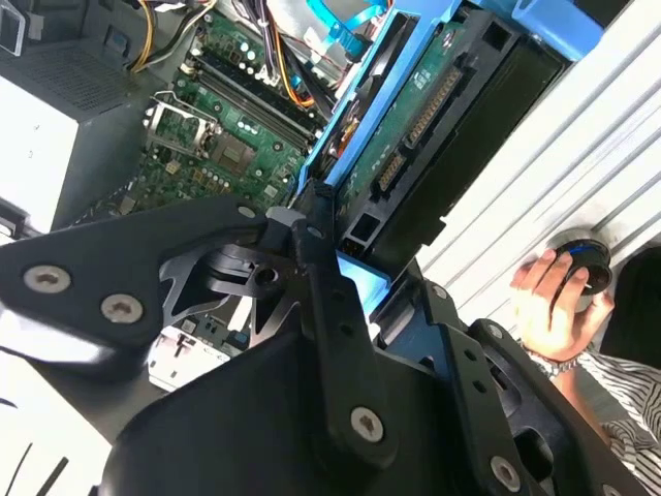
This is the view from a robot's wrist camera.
the point at (503, 124) depth (from camera) = 100 millimeters
d(the point at (241, 123), the point at (503, 124)) = 371 millimeters
camera-to-point at (441, 34) distance = 112 millimeters
